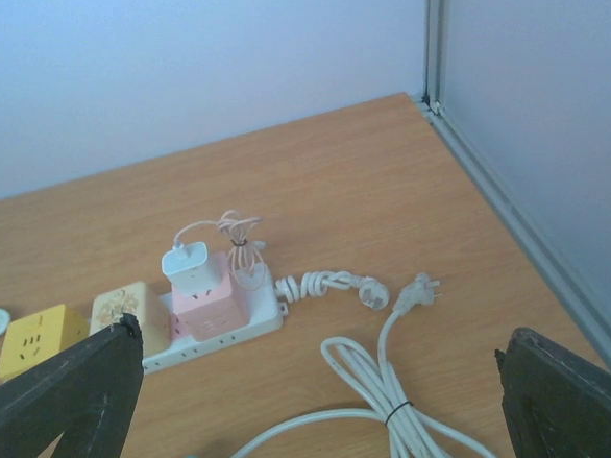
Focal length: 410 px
| lateral correction for the white strip at (261, 319) | 6.3 cm to the left. |
| the plug at (424, 289) L/R | Right. |
| the pink cube at (208, 296) horizontal side vs hand | Left. |
